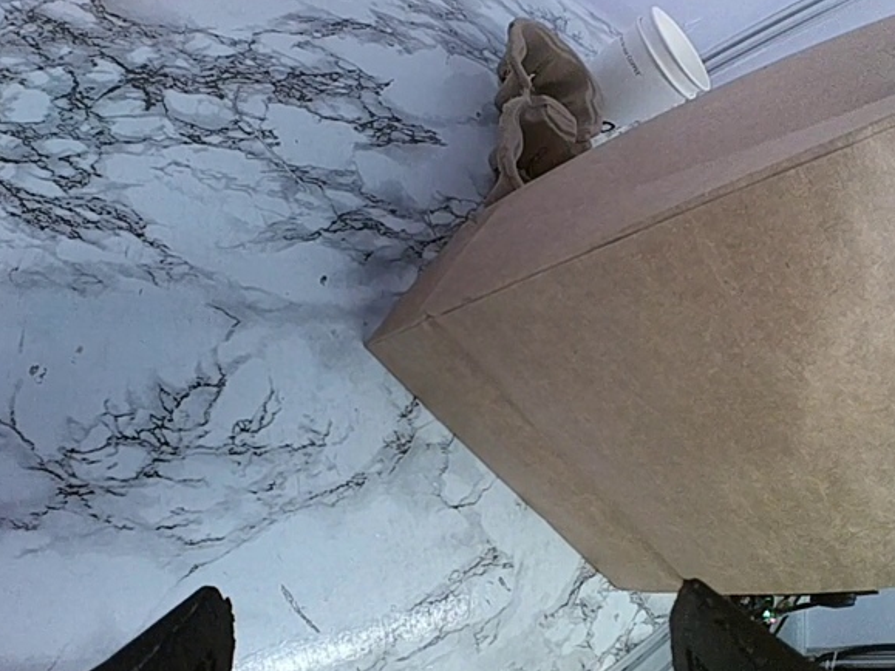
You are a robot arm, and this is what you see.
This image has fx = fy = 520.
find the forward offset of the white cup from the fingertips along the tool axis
37.8 cm.

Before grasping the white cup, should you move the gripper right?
Yes.

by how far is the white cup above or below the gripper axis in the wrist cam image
Up: 14.3 cm.

